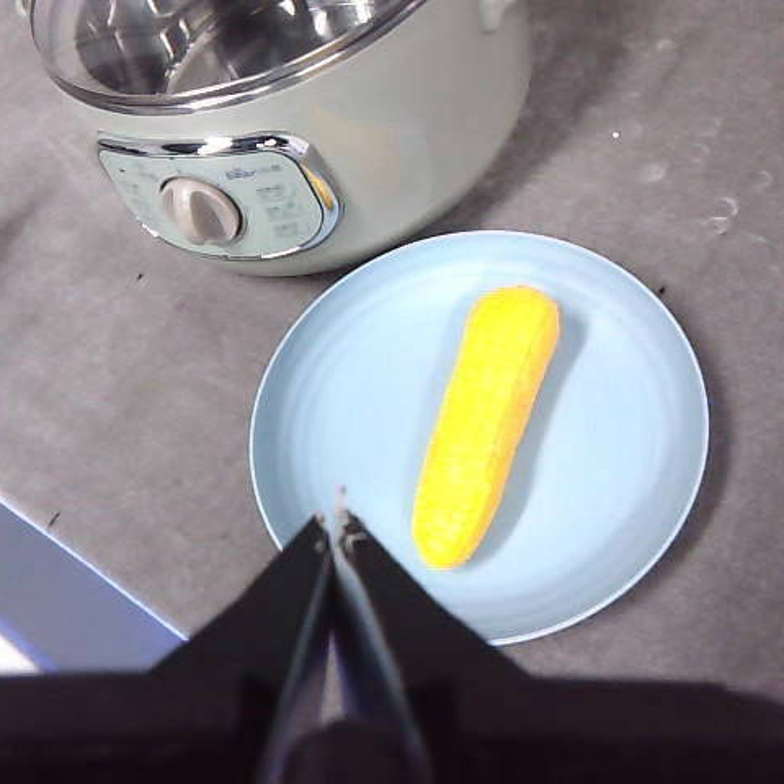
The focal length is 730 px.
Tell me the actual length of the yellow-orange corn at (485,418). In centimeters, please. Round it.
13 cm.

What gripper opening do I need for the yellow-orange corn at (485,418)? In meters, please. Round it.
0.04 m.

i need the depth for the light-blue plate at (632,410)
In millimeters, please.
326 mm.

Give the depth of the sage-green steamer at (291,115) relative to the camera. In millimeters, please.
310 mm.

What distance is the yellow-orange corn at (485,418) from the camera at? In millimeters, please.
307 mm.

